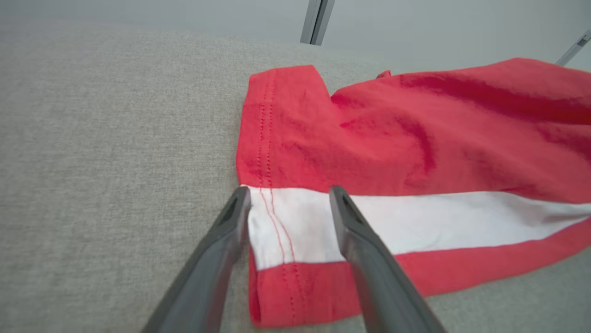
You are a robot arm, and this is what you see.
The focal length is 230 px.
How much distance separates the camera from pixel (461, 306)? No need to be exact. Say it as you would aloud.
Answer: Eleven centimetres
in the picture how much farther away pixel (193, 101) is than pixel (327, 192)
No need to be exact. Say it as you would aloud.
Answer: Three centimetres
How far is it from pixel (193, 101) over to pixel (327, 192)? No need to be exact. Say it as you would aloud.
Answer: Eleven centimetres
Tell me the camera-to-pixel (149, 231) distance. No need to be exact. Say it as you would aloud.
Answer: Ten centimetres
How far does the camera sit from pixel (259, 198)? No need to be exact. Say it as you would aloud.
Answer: Eleven centimetres
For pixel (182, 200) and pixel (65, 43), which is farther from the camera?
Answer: Pixel (65, 43)
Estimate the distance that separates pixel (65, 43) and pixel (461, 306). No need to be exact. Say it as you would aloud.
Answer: Thirty-four centimetres
